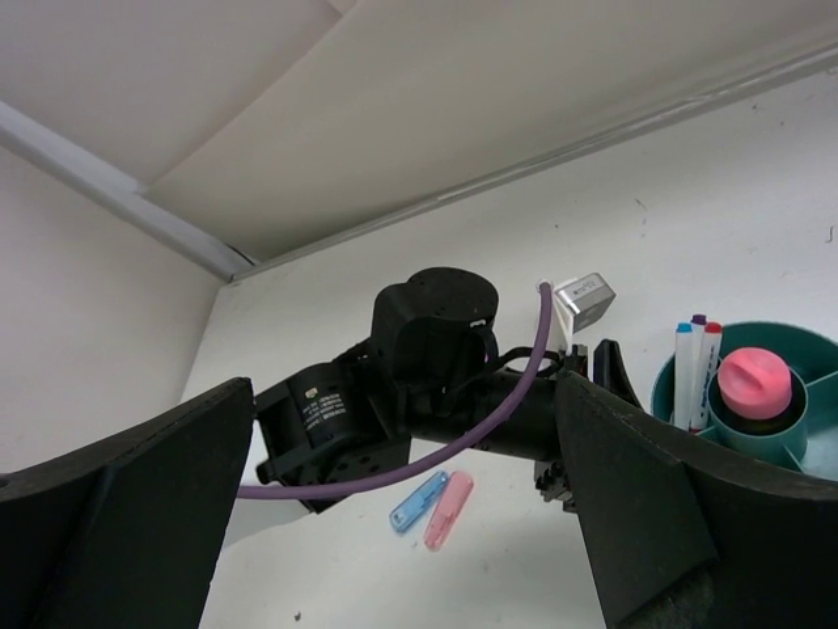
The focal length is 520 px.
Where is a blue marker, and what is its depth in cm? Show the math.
Location: (420, 501)
Endpoints: (393, 527), (447, 473)
Span in pixels = √((447 - 393)² + (527 - 473)²) = 76 px
Real span ≈ 8.5 cm
Distance from the camera = focal length · real span / span in pixels = 520 · 8.5 / 76 = 58.2 cm
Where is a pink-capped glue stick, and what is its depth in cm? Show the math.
Location: (461, 484)
Endpoints: (428, 548), (465, 473)
Span in pixels = √((465 - 428)² + (548 - 473)²) = 84 px
Real span ≈ 8.8 cm
Distance from the camera = focal length · real span / span in pixels = 520 · 8.8 / 84 = 54.5 cm
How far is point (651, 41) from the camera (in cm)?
63.0
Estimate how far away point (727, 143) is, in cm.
62.2
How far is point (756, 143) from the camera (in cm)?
60.2
